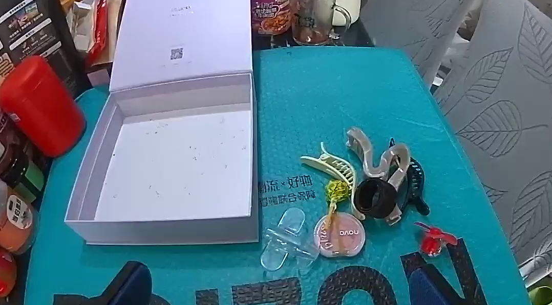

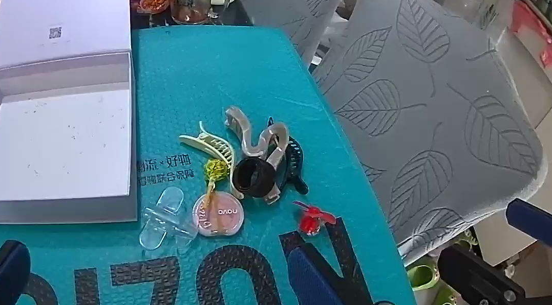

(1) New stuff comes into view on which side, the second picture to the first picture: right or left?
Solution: Left
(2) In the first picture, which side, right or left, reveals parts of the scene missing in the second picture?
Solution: Left
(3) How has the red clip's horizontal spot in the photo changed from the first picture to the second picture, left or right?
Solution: Left
